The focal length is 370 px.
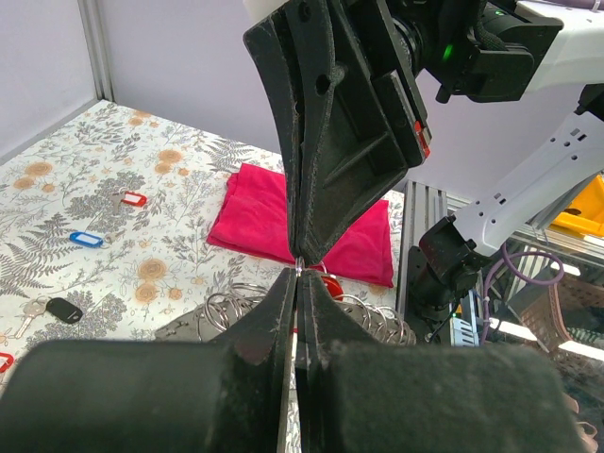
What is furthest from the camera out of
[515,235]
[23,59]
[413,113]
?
[515,235]

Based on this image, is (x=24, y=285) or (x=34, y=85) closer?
(x=24, y=285)

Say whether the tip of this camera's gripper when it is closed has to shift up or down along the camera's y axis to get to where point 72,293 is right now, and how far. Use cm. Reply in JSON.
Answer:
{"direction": "down", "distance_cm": 6.4}

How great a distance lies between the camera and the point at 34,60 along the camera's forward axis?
2.166 ft

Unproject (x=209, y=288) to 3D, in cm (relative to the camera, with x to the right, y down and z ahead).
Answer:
(-13.8, 8.3, 53.6)

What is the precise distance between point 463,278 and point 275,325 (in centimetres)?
47.5

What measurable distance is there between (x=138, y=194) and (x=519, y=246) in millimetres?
756

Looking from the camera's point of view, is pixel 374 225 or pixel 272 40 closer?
pixel 272 40

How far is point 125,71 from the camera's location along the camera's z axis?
81.0 centimetres

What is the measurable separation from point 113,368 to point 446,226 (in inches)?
20.78

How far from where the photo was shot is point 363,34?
177 mm

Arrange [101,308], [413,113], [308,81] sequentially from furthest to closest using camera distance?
[101,308] > [413,113] > [308,81]

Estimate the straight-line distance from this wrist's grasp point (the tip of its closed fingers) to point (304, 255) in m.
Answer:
0.015

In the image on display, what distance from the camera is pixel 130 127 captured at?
0.765m

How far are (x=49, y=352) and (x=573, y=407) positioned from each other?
687mm

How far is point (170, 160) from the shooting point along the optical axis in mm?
715

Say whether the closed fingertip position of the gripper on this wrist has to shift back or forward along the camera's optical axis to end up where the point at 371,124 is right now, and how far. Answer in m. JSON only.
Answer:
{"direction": "forward", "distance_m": 0.038}

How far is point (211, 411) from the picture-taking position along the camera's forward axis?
0.105 ft

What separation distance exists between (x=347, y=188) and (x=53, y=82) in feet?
2.590

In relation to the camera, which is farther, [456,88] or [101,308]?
[101,308]

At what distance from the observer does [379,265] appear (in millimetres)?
612

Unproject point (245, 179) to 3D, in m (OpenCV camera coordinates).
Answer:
(-0.110, -0.096, 0.688)

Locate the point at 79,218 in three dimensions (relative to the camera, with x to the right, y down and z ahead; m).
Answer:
(-0.355, -0.020, 0.575)

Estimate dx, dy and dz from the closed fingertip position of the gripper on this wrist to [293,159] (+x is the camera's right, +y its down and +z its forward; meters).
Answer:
(-0.001, -0.052, 0.022)

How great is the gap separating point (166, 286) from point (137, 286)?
39 mm

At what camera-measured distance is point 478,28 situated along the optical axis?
0.784ft

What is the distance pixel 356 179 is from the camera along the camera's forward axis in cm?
18.8
